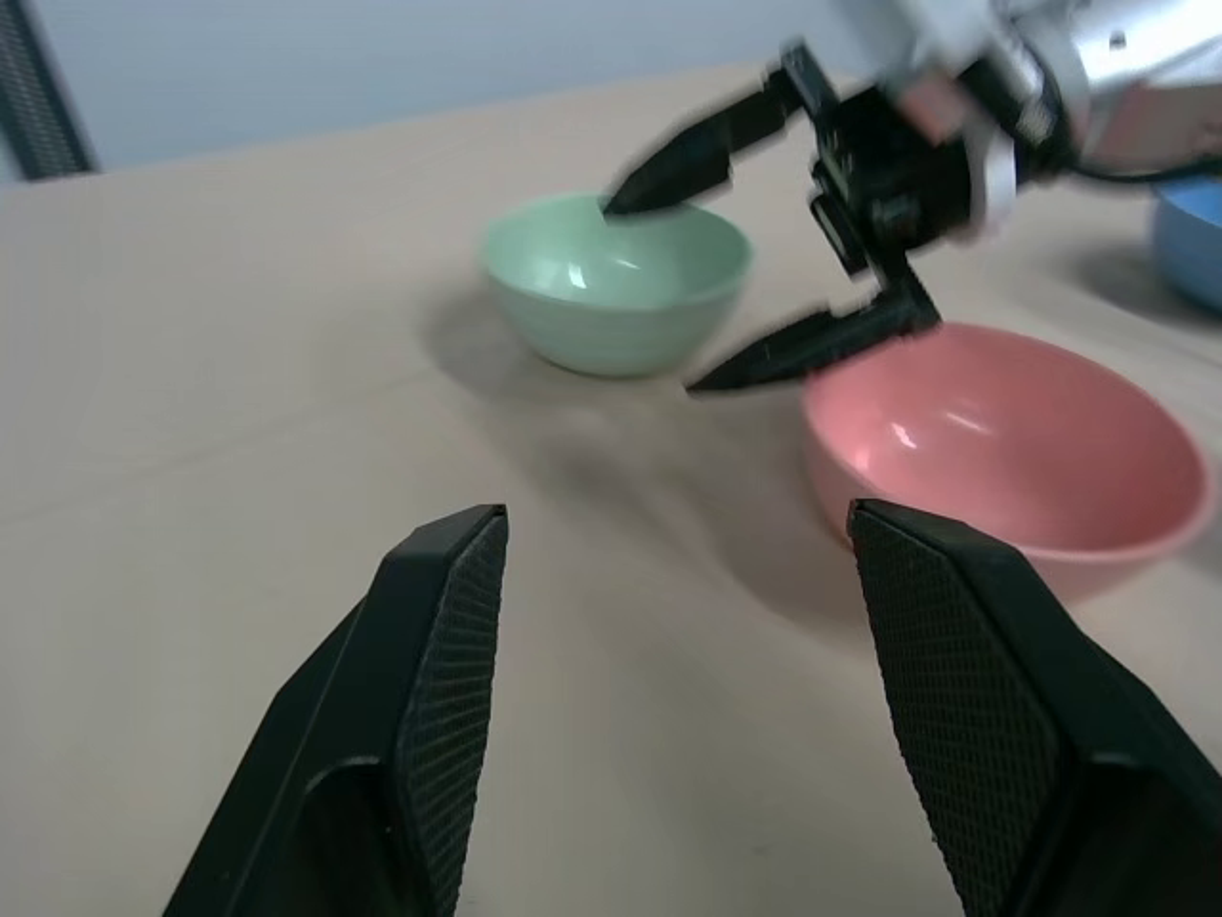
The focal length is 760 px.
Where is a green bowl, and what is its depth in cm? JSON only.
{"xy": [615, 279], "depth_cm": 40.0}
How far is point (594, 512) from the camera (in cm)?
29.7
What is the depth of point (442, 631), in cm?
6.9
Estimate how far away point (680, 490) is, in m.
0.309
